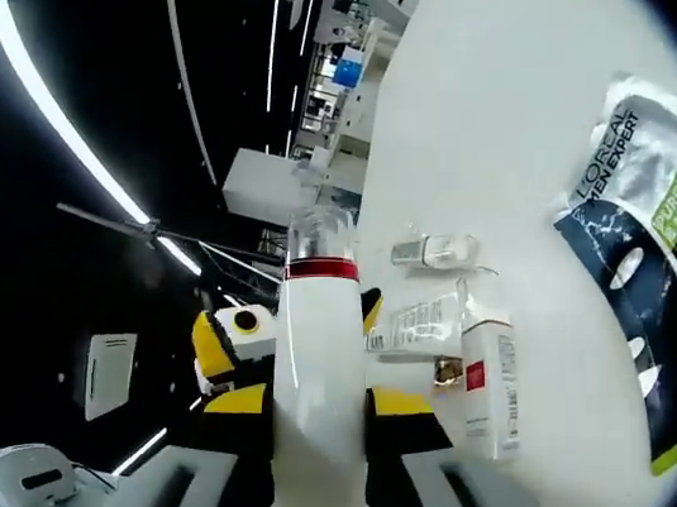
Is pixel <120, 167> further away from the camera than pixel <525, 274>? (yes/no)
yes
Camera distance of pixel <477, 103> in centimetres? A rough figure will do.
22 cm
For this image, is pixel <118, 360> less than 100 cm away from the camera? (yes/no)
no
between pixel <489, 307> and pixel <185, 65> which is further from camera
pixel <185, 65>
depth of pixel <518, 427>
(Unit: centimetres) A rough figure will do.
10 cm
